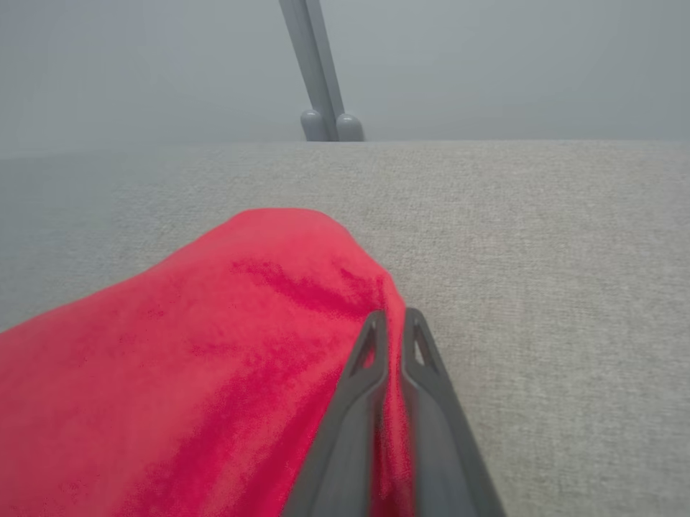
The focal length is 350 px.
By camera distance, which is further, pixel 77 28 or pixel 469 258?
pixel 77 28

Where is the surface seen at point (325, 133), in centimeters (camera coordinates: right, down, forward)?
(-3.0, -20.7, 61.5)

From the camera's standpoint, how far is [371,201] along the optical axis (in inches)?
8.94

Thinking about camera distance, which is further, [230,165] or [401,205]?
[230,165]

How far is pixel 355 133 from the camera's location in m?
0.59

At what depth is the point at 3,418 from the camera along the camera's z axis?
14.0cm

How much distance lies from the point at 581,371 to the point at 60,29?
83.8 cm

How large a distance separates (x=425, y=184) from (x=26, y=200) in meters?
0.33

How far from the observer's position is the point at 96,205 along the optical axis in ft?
0.95

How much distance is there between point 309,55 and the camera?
540 mm

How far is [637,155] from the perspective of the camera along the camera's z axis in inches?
8.56

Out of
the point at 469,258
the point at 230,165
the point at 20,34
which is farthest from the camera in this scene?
the point at 20,34

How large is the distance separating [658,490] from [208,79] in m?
0.70

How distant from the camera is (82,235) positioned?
261mm

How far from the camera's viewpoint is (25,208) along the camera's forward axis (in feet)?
1.02

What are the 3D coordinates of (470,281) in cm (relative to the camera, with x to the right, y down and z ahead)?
(6.1, 1.1, 16.7)

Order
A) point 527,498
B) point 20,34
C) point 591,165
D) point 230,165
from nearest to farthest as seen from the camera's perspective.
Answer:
point 527,498, point 591,165, point 230,165, point 20,34

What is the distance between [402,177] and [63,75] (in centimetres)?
73.9

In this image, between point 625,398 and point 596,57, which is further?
point 596,57

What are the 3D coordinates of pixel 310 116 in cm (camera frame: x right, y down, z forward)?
(-5.3, -22.8, 60.1)

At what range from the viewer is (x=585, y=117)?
45.7 centimetres

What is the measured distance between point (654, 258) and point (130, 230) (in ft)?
1.01

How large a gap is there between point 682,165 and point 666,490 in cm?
20.4
